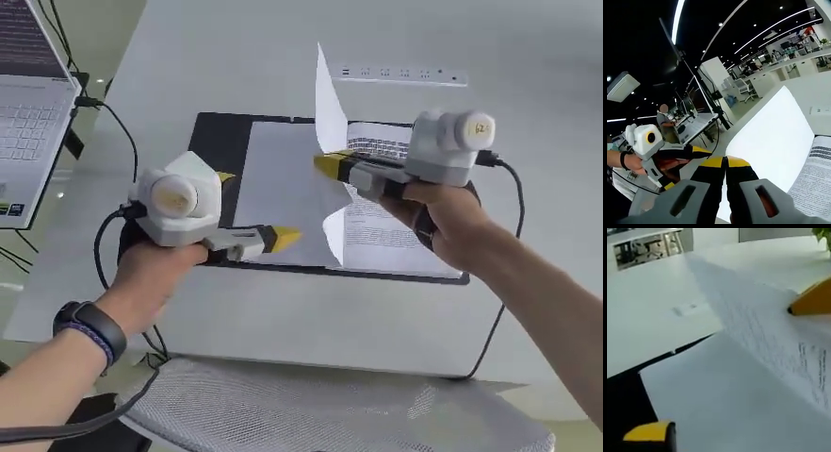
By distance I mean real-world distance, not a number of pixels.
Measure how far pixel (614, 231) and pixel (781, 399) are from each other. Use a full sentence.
The distance of pixel (614, 231) from pixel (781, 399) is about 4655 millimeters.
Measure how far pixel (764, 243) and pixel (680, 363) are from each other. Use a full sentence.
The distance of pixel (764, 243) from pixel (680, 363) is about 999 millimeters.
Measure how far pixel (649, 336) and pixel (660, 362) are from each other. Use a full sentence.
The distance of pixel (649, 336) from pixel (660, 362) is about 96 millimeters.
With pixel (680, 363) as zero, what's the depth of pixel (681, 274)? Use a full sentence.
Behind pixel (680, 363), at a greater camera distance, sits pixel (681, 274), by 388 millimeters.
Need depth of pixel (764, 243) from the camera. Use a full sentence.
In camera coordinates, pixel (764, 243) has a depth of 1111 millimeters.
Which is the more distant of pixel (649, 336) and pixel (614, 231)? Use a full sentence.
Checking pixel (649, 336) against pixel (614, 231), the farther from the camera turns out to be pixel (614, 231).
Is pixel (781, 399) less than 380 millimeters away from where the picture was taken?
Yep.
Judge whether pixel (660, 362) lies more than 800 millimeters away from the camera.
Nope.
